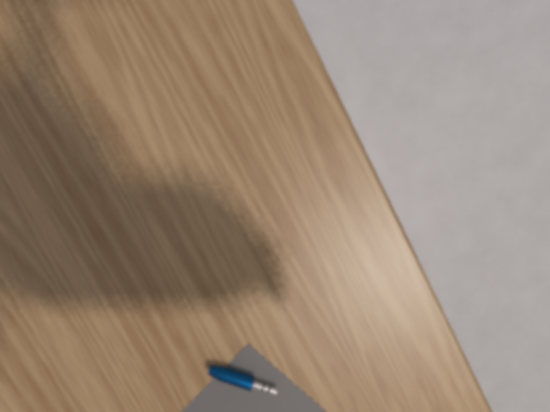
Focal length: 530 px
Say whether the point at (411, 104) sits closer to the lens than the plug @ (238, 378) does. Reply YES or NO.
NO
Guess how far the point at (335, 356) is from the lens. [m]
roughly 0.280 meters
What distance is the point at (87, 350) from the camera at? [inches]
roughly 10.8 inches
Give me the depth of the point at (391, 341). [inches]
roughly 11.0 inches
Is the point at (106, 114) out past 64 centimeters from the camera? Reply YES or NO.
NO
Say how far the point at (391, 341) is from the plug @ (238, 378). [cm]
roughly 8.3 centimeters
